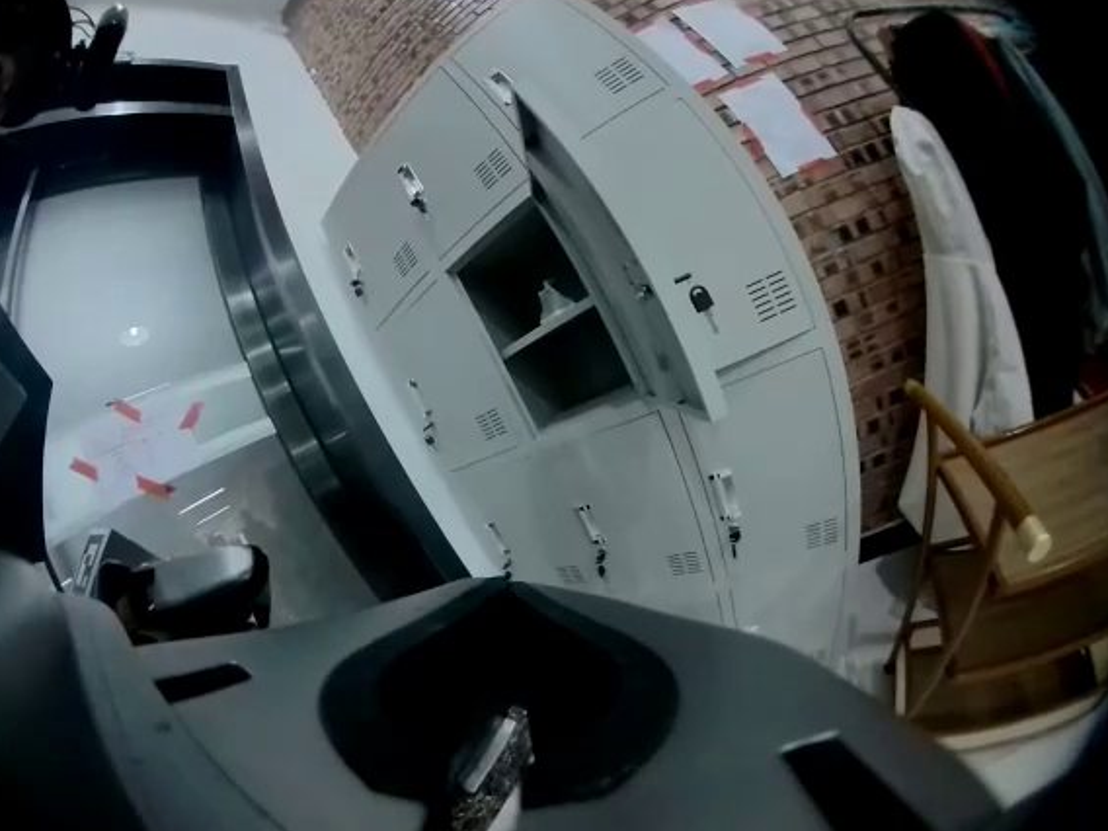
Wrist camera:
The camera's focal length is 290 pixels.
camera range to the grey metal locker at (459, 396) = 71 cm
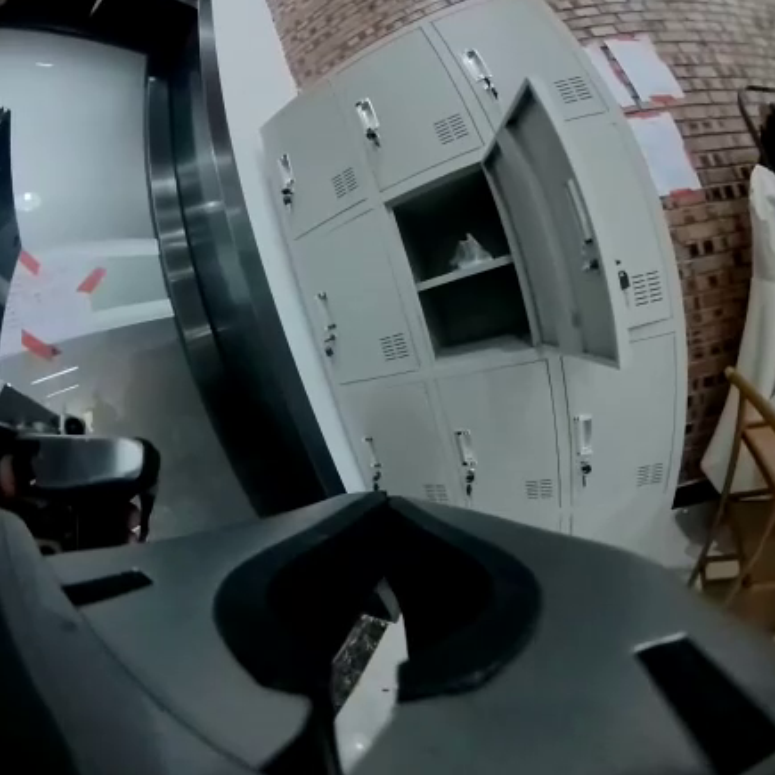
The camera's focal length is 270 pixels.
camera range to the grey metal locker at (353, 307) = 72 cm
